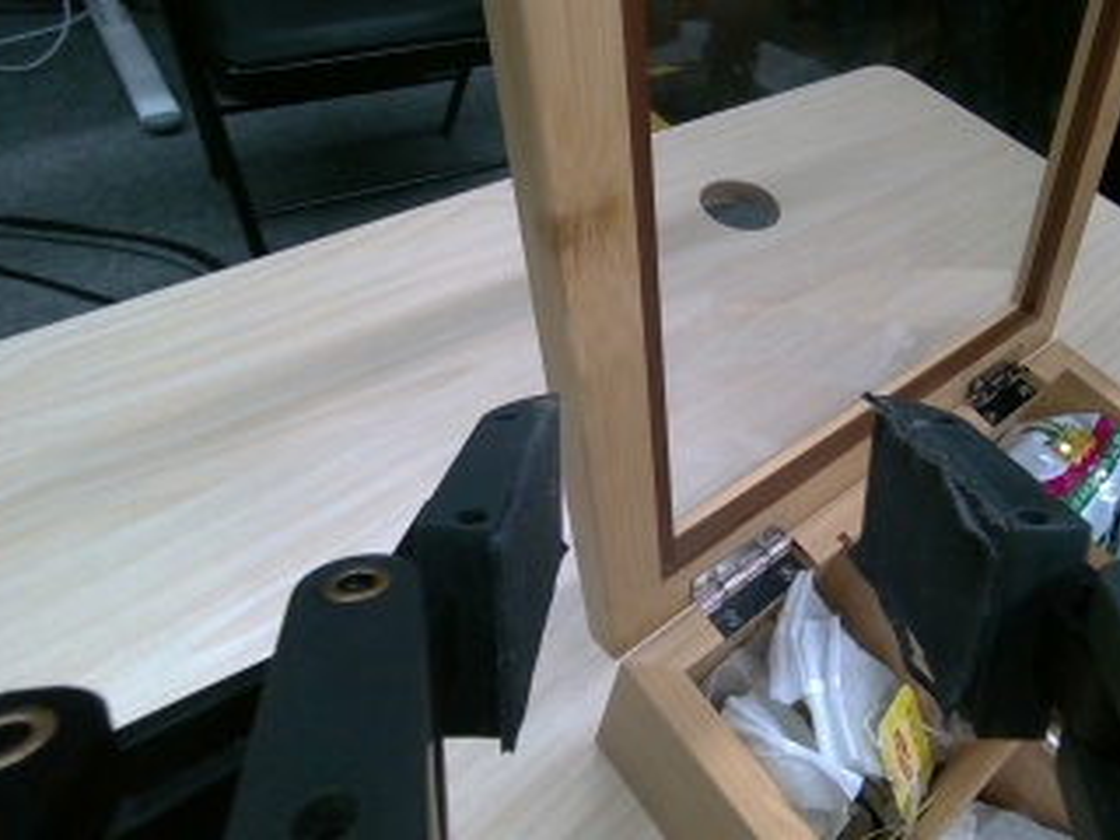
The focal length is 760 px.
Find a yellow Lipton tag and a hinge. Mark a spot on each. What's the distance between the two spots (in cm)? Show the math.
Yellow Lipton tag: pixel (904, 743), depth: about 21.1 cm
Hinge: pixel (733, 589), depth: about 21.9 cm
Gap in the image plane: about 6.3 cm
Depth gap = 21.9 - 21.1 = 0.8 cm
Distance = sqrt(gap in the image plane^2 + depth gap^2) = sqrt(6.3^2 + 0.8^2) = 6.4 cm
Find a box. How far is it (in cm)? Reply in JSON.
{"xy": [915, 218], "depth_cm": 22.3}
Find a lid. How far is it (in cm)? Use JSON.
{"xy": [799, 253], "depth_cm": 19.0}
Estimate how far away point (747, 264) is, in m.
0.177
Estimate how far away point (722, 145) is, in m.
0.152
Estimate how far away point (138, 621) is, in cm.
25.9
